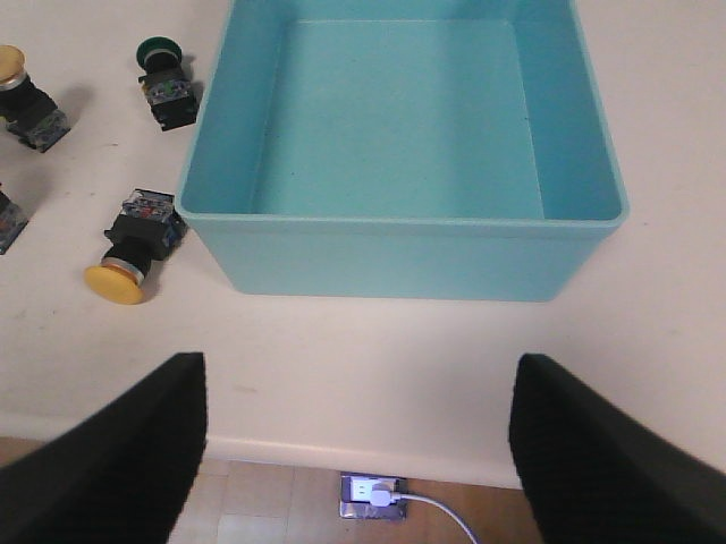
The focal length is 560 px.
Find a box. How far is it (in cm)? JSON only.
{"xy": [396, 256], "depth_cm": 32.4}
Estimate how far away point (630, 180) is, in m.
0.429
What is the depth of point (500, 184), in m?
0.421
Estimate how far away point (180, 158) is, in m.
0.457
